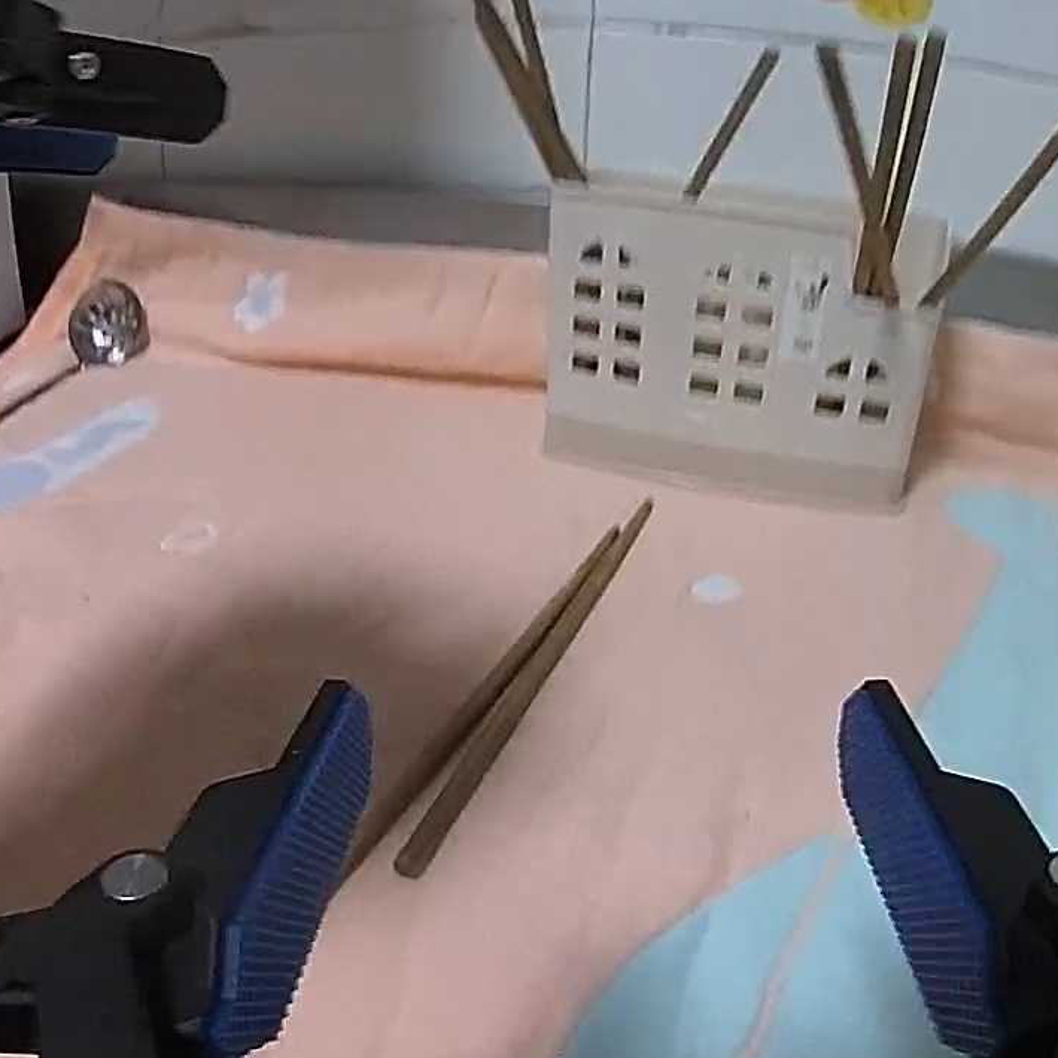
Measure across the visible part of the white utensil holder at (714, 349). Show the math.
Actual span ≈ 18.9 cm
Edges: (549, 316), (930, 367)
Span in pixels = √((930 − 549)² + (367 − 316)²) = 384 px
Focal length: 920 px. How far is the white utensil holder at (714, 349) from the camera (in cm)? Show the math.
Depth = focal length × actual span / span in pixels = 920 × 18.9 / 384 = 45.3 cm
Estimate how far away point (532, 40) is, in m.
0.382
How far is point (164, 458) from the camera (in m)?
0.461
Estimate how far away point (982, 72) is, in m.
0.465
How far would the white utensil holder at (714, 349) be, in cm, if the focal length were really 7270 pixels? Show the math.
Depth = focal length × actual span / span in pixels = 7270 × 18.9 / 384 = 357.8 cm
